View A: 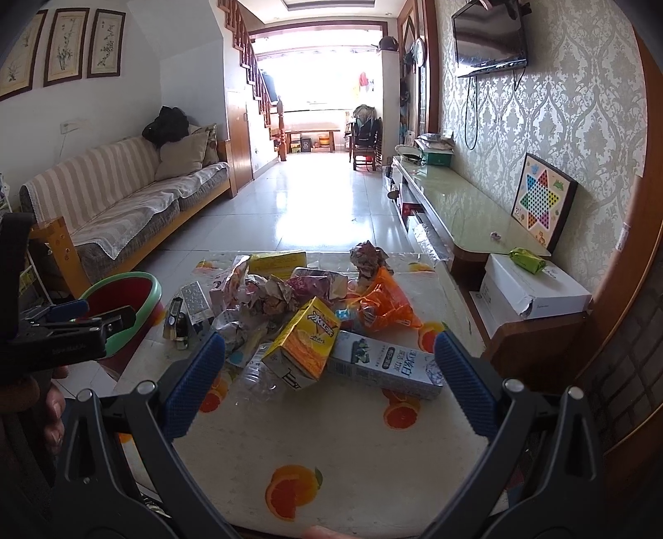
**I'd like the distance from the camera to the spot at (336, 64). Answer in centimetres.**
325.7 cm.

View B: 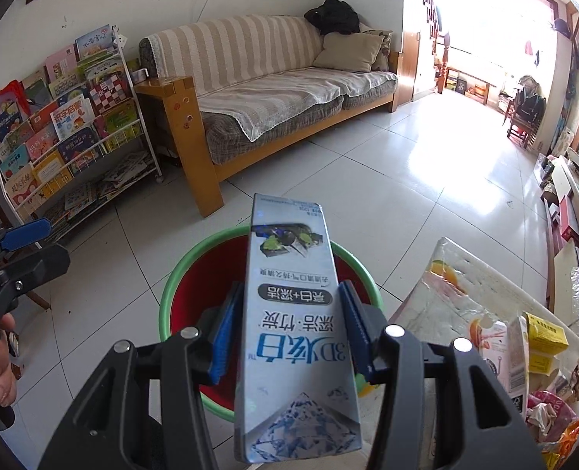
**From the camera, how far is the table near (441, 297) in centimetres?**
25.6 cm.

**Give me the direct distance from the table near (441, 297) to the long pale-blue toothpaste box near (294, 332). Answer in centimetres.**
25.8 cm.

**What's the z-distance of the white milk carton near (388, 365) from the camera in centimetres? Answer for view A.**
28.2 cm.

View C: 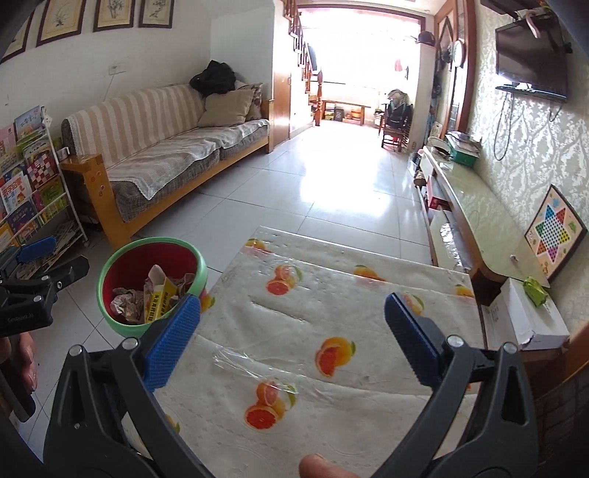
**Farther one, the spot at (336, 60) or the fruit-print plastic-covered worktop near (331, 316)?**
The spot at (336, 60).

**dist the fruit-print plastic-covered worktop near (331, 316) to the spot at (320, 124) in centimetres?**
410.6 cm.

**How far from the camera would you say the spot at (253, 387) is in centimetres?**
25.3 cm.

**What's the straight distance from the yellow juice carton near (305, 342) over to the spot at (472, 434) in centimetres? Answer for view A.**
23.7 cm.

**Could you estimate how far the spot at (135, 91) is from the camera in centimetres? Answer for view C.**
128.5 cm.

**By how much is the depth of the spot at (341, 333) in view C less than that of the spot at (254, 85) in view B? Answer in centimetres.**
81.2 cm.

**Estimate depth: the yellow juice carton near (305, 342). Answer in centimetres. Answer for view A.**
27.1 cm.

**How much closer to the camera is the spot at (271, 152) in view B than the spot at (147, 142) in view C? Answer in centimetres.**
31.0 cm.

